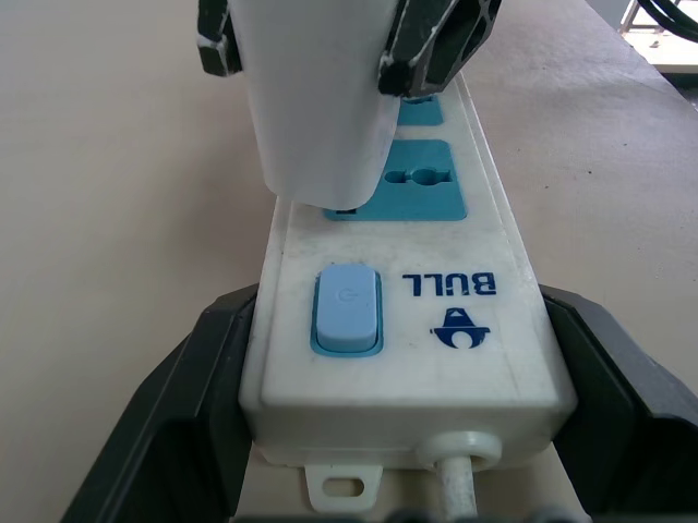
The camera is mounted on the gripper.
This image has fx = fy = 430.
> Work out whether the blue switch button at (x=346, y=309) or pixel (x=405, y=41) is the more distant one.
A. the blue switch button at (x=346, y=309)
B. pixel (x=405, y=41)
A. the blue switch button at (x=346, y=309)
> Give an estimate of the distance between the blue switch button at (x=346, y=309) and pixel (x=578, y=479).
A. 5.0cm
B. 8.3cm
A. 5.0cm
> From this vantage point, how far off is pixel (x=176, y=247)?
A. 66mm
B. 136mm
B. 136mm
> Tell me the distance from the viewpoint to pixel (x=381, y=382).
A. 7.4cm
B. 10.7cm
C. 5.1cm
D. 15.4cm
A. 7.4cm
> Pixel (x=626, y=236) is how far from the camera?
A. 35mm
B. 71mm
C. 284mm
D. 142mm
D. 142mm
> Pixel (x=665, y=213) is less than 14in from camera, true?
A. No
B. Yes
B. Yes
